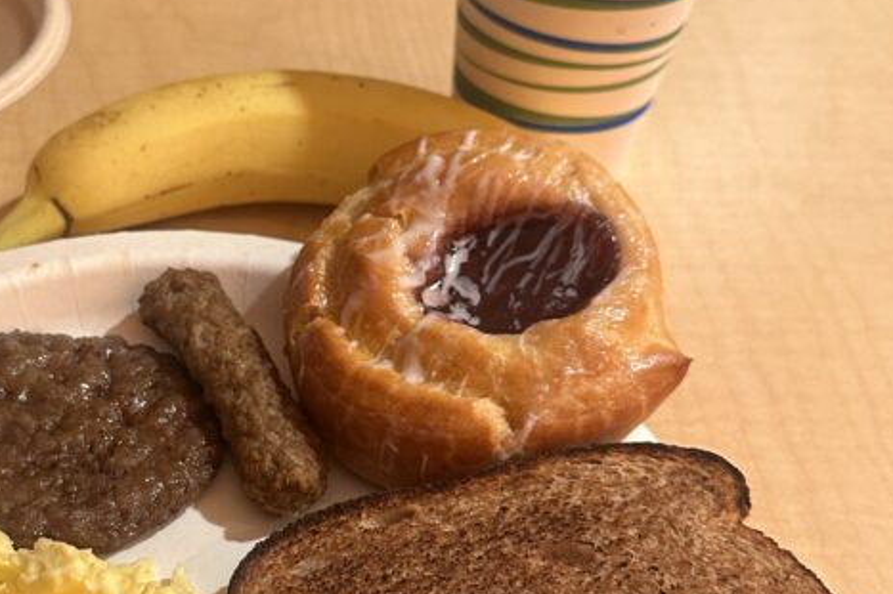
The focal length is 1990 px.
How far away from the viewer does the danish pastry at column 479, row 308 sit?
19.1 inches
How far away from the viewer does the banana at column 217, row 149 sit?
21.4 inches
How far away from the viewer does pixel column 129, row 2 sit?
25.0 inches
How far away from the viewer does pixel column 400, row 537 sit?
17.9 inches
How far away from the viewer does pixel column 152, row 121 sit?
21.2 inches
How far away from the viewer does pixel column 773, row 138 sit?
23.2 inches
